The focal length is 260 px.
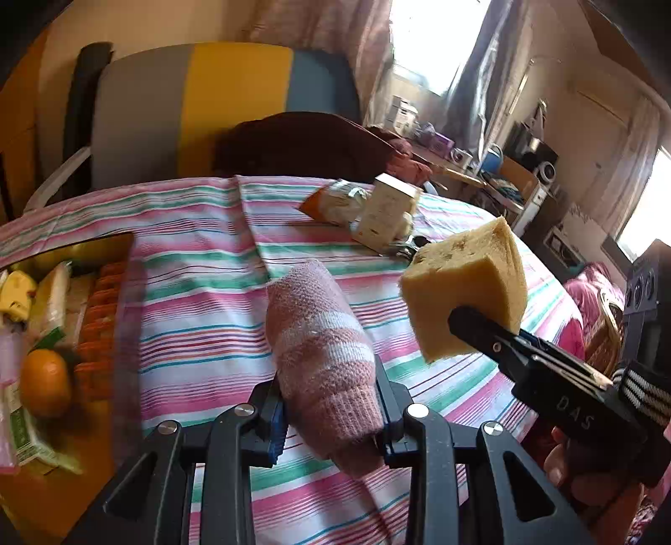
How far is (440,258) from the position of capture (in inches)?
5.98

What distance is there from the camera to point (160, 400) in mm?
143

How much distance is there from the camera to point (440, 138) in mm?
1172

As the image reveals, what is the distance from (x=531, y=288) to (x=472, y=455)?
561 millimetres

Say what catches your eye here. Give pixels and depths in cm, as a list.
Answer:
- rolled pink sock (323, 352): 8.7 cm
- snack bag (335, 201): 32.5 cm
- open box (125, 318): 13.9 cm

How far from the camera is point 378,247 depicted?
34.8 centimetres

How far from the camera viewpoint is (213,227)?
0.977 ft

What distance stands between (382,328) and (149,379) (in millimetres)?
213

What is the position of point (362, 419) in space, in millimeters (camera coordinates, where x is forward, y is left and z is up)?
(73, -10, -40)

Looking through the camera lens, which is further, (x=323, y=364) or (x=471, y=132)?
(x=471, y=132)

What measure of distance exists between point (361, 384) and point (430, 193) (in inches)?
32.28

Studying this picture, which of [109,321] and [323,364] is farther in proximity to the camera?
[109,321]

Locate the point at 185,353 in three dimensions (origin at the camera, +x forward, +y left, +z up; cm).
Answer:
(17.6, 11.3, -4.8)

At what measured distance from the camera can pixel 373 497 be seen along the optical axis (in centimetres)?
13.4

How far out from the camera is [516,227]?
6.001 ft

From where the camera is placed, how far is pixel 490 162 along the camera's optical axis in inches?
60.63

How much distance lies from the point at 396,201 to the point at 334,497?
315 millimetres
